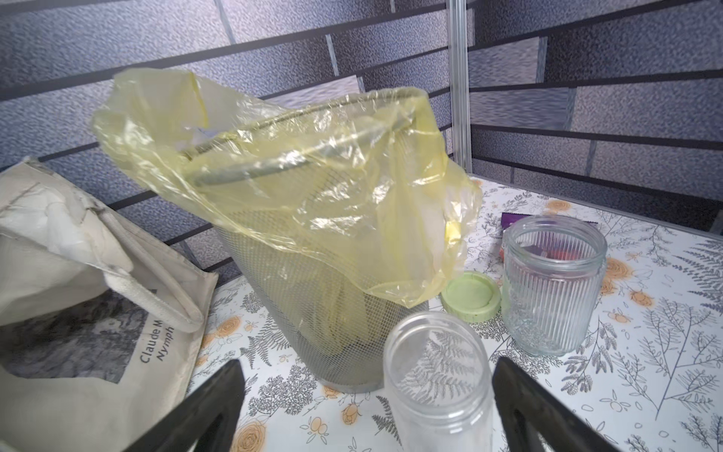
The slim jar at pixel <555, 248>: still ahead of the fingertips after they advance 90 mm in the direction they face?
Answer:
Yes
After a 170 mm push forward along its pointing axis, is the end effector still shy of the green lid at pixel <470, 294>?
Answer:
Yes
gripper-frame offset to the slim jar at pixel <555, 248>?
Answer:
Right by 194 mm; down by 50 mm; forward by 158 mm
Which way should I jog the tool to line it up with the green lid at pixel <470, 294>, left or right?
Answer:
Right
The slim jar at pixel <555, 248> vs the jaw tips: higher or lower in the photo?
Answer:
Higher
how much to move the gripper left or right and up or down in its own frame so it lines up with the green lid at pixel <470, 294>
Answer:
Right by 151 mm; down by 159 mm
